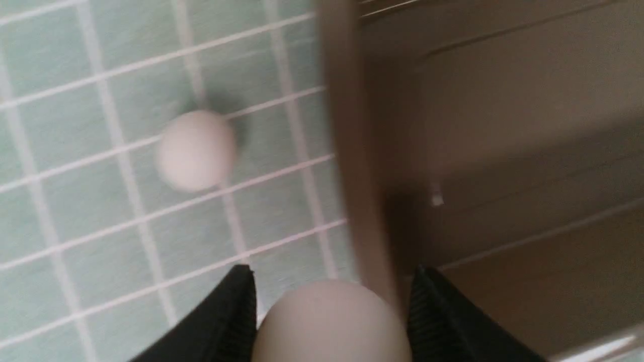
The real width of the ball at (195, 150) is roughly four centimetres.
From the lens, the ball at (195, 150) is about twenty-three centimetres away.
